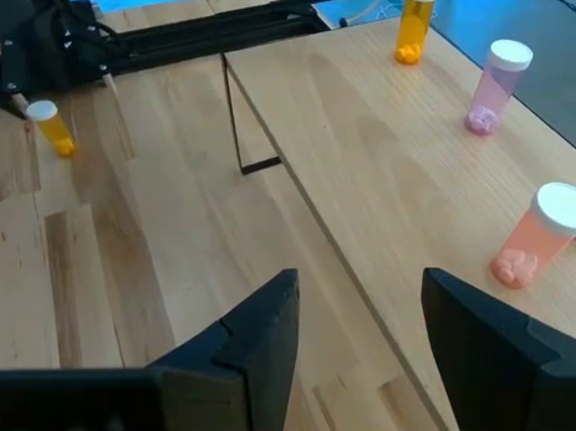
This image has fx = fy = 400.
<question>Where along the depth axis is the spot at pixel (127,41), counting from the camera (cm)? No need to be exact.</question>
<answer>Approx. 60 cm.</answer>
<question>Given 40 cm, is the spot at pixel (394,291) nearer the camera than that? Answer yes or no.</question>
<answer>Yes.</answer>
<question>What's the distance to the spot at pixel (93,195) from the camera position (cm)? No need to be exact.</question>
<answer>Approx. 45 cm.</answer>
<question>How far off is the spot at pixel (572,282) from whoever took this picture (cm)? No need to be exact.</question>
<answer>Approx. 21 cm.</answer>
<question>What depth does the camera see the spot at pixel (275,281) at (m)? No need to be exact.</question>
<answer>Approx. 0.10 m.</answer>
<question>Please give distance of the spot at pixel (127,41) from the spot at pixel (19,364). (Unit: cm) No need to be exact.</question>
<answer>Approx. 45 cm.</answer>
